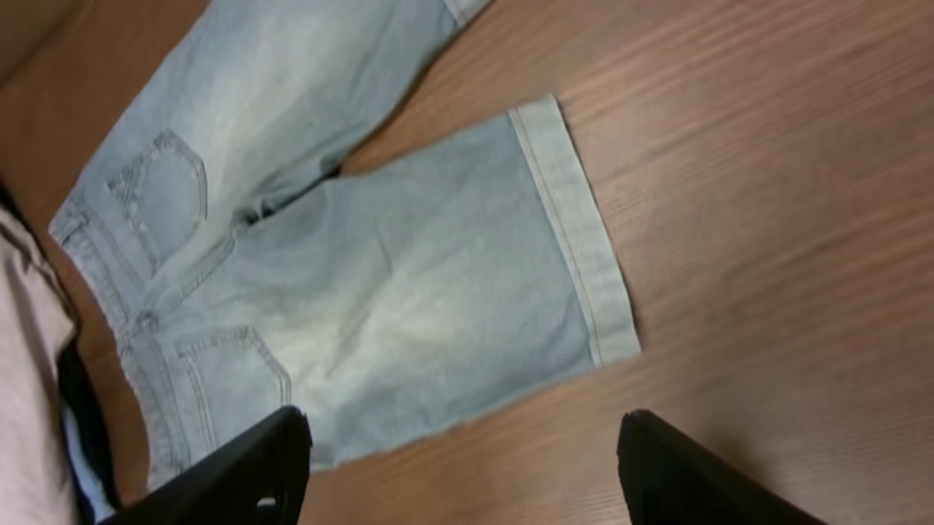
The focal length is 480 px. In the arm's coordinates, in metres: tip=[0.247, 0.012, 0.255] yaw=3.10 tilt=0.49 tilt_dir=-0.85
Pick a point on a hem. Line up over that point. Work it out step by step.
Hem: at (562, 184)
Spot straight below the gripper: (592, 282)
Offset right in the image ≈ -0.024 m
Offset up in the image ≈ 0.071 m
Image right, in the arm's axes = (cos(yaw), sin(yaw)) = (cos(3.10), sin(3.10)) = (-0.999, 0.042)
Image up, in the arm's axes = (-sin(yaw), cos(yaw)) = (-0.042, -0.999)
Move = offset right * image right + offset up * image up = -0.024 * (-0.999, 0.042) + 0.071 * (-0.042, -0.999) = (0.021, -0.072) m
Target = tip + move = (0.247, 0.012) + (0.021, -0.072) = (0.268, -0.060) m
Distance to move = sqrt(0.021^2 + (-0.072)^2) = 0.075 m
Lined up before moving (within 0.02 m)? 0.075 >= 0.02, so no
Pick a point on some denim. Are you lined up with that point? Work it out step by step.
Denim: at (384, 298)
Spot straight below the gripper: (592, 282)
Offset right in the image ≈ -0.174 m
Offset up in the image ≈ -0.023 m
Image right, in the arm's axes = (cos(yaw), sin(yaw)) = (cos(3.10), sin(3.10)) = (-0.999, 0.042)
Image up, in the arm's axes = (-sin(yaw), cos(yaw)) = (-0.042, -0.999)
Move = offset right * image right + offset up * image up = -0.174 * (-0.999, 0.042) + (-0.023) * (-0.042, -0.999) = (0.175, 0.016) m
Target = tip + move = (0.247, 0.012) + (0.175, 0.016) = (0.422, 0.028) m
Distance to move = sqrt(0.175^2 + 0.016^2) = 0.176 m
Lined up (within 0.02 m)? 0.176 >= 0.02, so no
